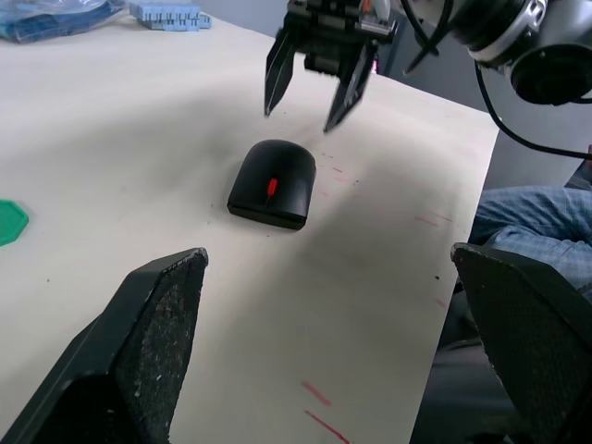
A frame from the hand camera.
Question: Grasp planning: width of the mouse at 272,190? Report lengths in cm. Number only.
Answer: 5.8

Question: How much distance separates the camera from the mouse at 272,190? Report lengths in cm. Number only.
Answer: 26.7

